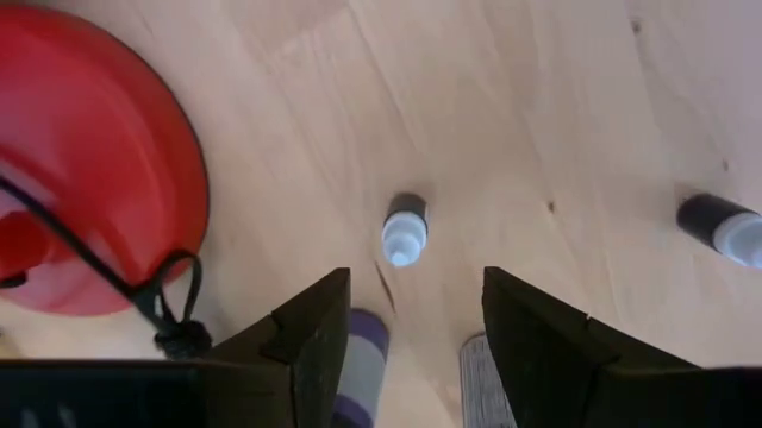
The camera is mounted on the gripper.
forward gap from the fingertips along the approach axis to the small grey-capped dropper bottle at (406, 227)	4.3 cm
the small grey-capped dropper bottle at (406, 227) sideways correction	left 0.2 cm
